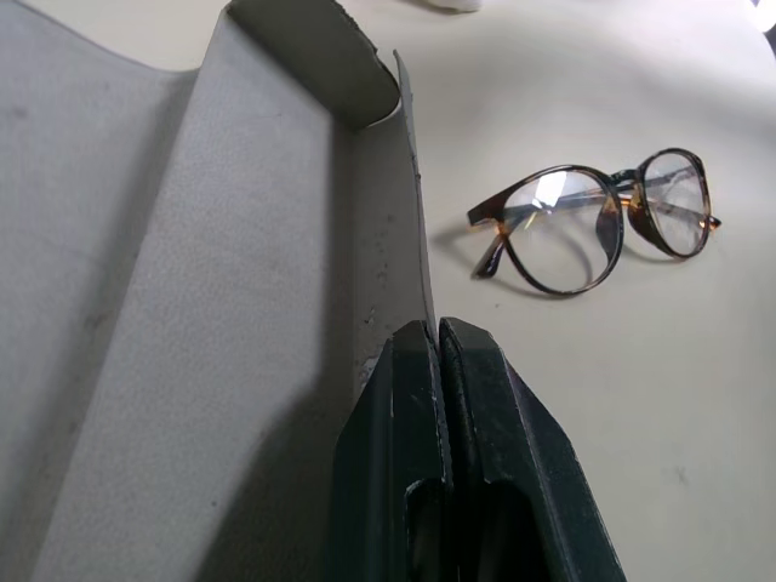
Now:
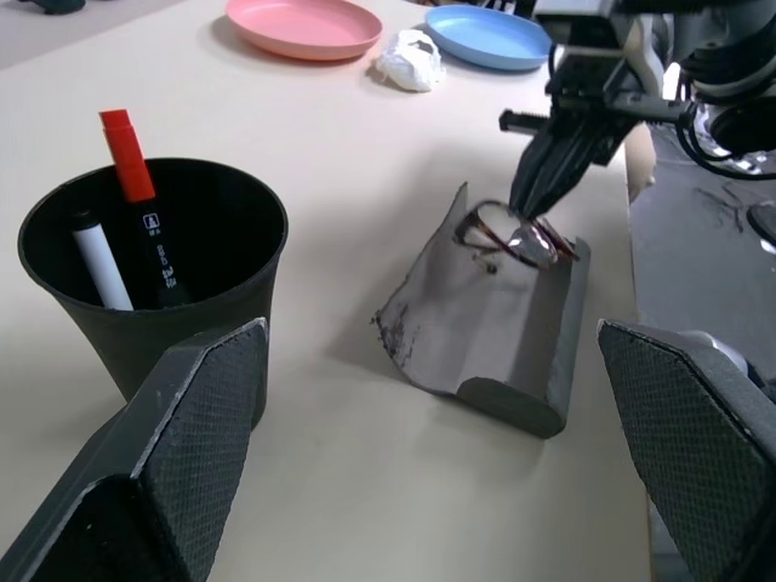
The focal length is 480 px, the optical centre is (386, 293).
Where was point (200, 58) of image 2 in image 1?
out of view
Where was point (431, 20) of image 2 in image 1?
out of view
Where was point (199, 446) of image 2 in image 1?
on the gripper
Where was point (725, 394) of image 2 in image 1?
on the gripper
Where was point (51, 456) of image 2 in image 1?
out of view
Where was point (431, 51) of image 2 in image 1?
out of view
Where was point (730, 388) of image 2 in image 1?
on the gripper
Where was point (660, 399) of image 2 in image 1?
on the gripper
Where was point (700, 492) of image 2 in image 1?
on the gripper
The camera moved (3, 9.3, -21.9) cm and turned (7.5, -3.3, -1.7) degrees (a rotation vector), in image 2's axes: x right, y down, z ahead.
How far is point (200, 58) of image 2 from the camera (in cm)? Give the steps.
Match in image 1: out of view, so can't triangulate
Depth ≈ 51.8 cm
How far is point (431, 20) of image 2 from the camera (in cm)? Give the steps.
Match in image 1: out of view, so can't triangulate
Depth ≈ 66.8 cm
